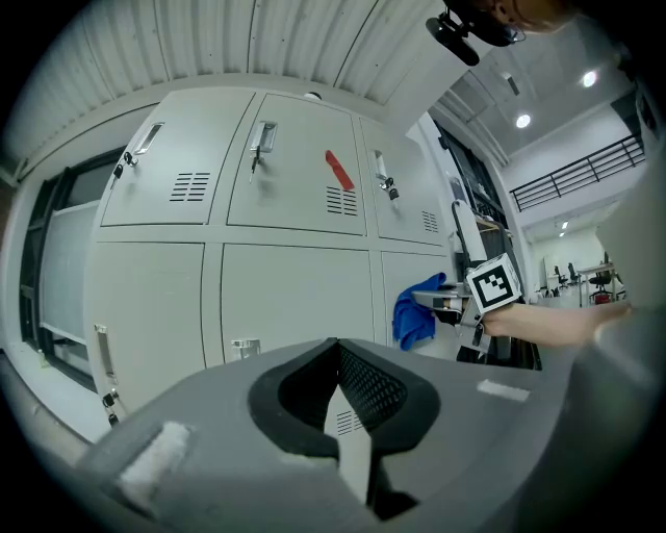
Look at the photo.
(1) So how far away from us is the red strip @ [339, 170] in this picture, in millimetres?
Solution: 321
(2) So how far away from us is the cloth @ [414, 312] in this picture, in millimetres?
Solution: 304
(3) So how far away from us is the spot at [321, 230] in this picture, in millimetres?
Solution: 280
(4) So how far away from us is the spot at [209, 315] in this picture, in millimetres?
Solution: 187
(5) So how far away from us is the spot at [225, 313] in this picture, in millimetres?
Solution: 197
